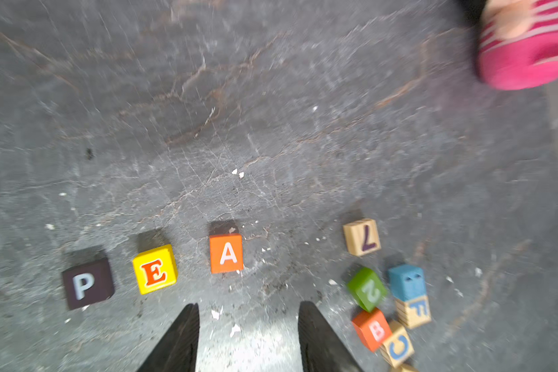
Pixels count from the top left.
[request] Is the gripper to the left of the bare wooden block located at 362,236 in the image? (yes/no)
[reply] yes
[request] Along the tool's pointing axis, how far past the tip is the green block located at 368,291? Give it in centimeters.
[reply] 10.2 centimeters along the approach axis.
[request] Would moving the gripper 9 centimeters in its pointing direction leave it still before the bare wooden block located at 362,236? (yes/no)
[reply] yes
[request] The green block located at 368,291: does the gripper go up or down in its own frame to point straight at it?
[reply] In gripper coordinates, the vertical direction toward the green block located at 368,291 is down.
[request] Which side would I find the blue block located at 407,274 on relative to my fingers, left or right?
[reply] Right, judging by the image.
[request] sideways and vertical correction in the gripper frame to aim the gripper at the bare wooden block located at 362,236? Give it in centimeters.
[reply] The gripper should go 11.9 centimeters to the right and 5.8 centimeters down.
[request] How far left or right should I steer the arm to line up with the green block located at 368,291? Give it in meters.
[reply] Maybe 0.125 meters to the right.
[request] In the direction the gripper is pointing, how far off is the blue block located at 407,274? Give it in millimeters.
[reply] Roughly 115 millimeters ahead of the tips.
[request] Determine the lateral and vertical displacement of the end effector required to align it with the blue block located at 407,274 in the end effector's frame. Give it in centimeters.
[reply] Aligning the claw with the blue block located at 407,274 in the gripper's frame takes 16.9 centimeters to the right and 9.6 centimeters down.
